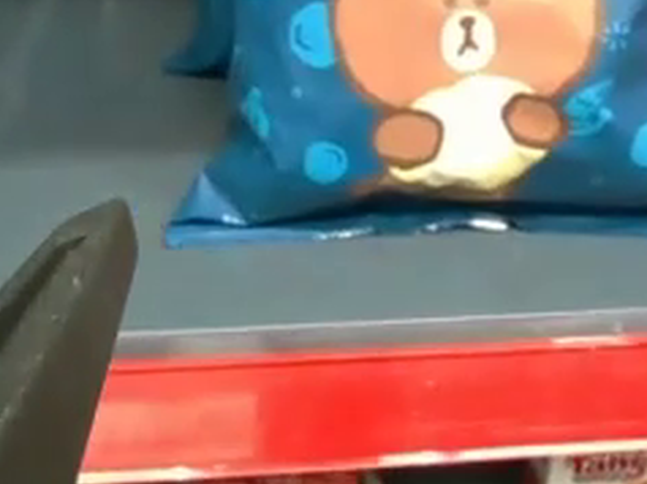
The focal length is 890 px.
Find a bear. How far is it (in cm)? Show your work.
Pixel: (466, 6)
Edges: (335, 36), (596, 36)
Apparent size = 596 − 335 = 261 px
True size ≈ 8.1 cm
Depth = focal length × true size / apparent size = 890 × 8.1 / 261 = 27.6 cm
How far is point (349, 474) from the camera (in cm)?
57.8
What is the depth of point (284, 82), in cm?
28.0
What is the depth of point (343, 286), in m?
0.296
